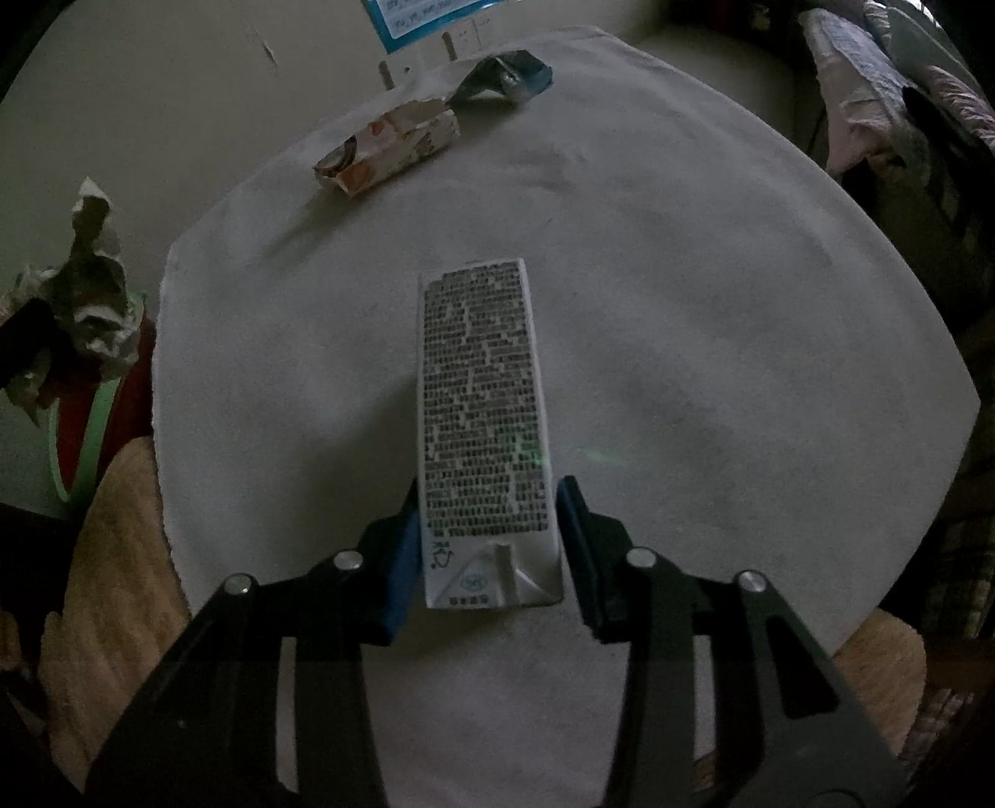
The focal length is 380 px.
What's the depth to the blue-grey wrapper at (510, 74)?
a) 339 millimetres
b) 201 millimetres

b)

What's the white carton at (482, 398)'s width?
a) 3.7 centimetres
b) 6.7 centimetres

a)

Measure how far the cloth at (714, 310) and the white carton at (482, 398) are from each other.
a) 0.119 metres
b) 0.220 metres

a)

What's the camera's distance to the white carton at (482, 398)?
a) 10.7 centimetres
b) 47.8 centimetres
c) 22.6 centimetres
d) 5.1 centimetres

a)

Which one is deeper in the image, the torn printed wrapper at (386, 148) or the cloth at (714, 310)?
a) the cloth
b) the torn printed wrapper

b)

